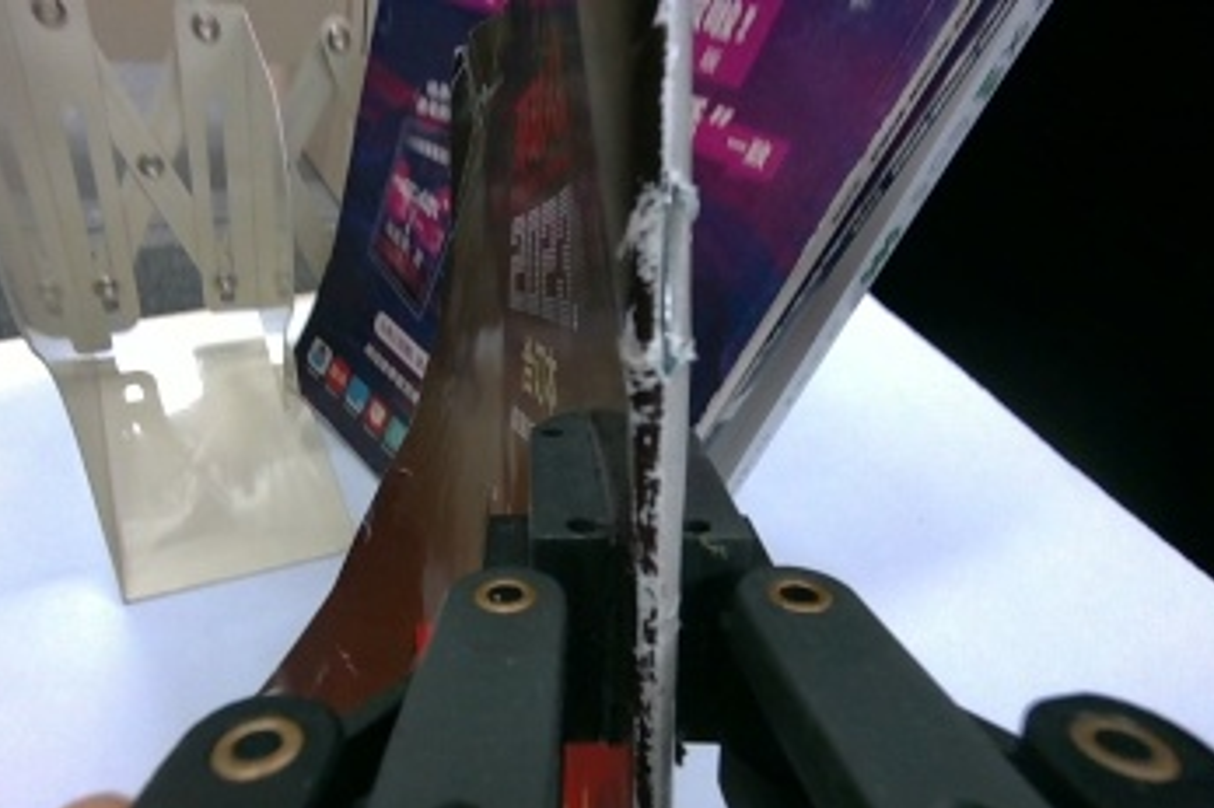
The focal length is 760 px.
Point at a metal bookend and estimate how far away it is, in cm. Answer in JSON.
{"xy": [211, 477], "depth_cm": 31.4}
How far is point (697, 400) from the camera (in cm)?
22.3
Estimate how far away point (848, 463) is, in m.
0.409
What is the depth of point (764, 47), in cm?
19.3
